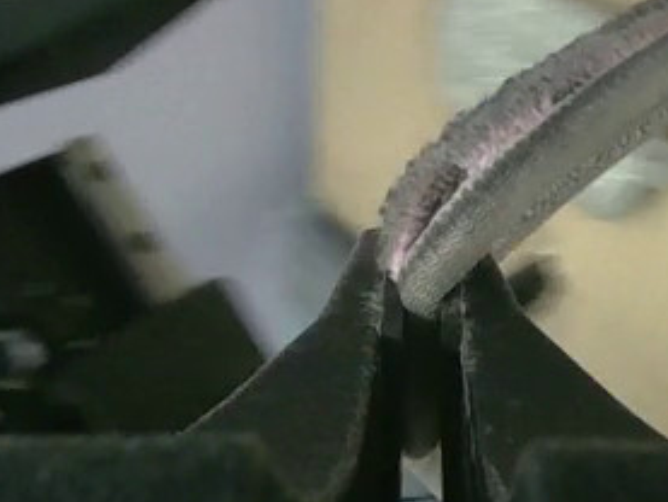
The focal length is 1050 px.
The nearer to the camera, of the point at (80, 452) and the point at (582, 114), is the point at (80, 452).
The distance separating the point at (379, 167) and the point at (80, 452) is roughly 0.592 meters.
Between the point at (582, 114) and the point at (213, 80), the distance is 0.567 meters.
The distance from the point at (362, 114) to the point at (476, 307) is 0.524 meters.
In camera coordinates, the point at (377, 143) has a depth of 0.621 meters.
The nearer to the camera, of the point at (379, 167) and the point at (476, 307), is the point at (476, 307).
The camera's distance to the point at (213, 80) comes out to 0.664 meters.
